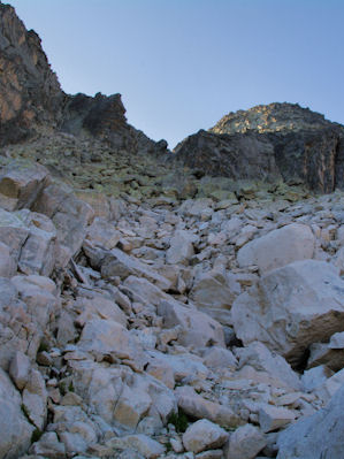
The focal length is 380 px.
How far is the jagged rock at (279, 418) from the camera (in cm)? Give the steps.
Endpoints: (257, 417), (297, 417)
True size ≈ 37.8 cm
Size in the image = 297 - 257 = 40 px
Distance from the camera = focal length * true size / size in the image = 380 * 37.8 / 40 = 359.1 cm
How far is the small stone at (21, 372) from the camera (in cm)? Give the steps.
Endpoints: (24, 353), (16, 387)
True size ≈ 28.0 cm
Size in the image = sqrt((24 - 16)^2 + (387 - 353)^2) = 35 px
Distance from the camera = focal length * true size / size in the image = 380 * 28.0 / 35 = 304.0 cm
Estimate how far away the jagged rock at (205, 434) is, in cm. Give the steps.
Endpoints: (182, 436), (228, 436)
True size ≈ 39.7 cm
Size in the image = 228 - 182 = 46 px
Distance from the camera = focal length * true size / size in the image = 380 * 39.7 / 46 = 328.0 cm
